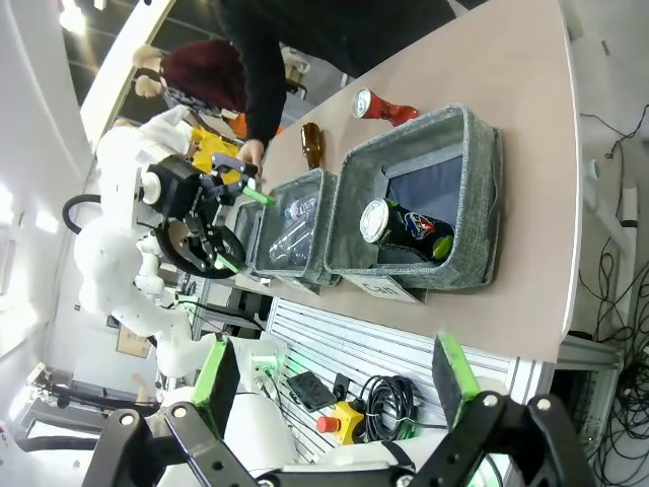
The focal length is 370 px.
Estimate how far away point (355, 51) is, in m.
0.866
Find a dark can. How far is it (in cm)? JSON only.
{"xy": [406, 231], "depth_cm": 43.5}
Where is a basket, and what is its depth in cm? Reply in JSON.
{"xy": [477, 194], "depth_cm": 40.4}
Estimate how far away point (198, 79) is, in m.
1.978
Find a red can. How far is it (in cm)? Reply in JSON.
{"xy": [384, 107], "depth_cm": 57.7}
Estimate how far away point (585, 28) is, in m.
1.026
